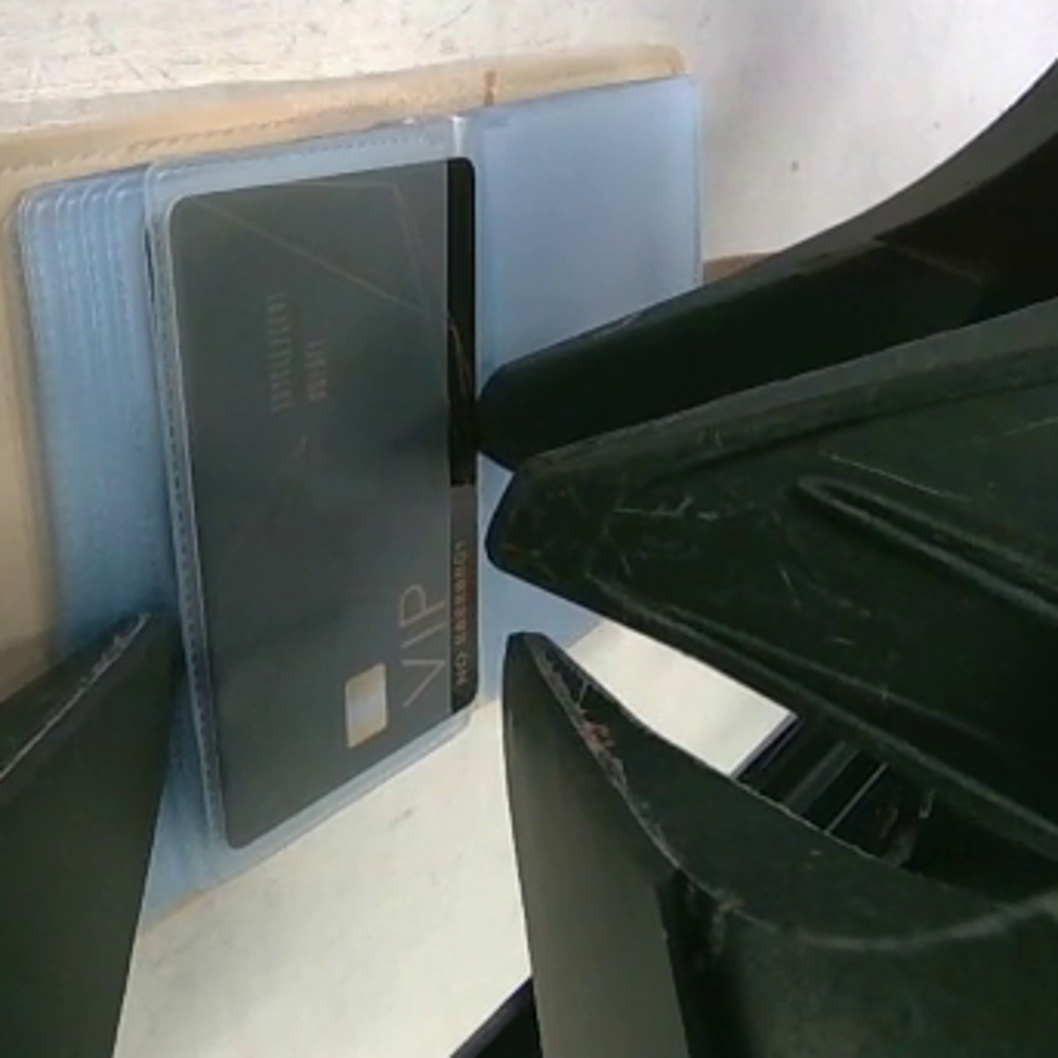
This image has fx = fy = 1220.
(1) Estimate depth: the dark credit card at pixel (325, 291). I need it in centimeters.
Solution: approx. 15.6 cm
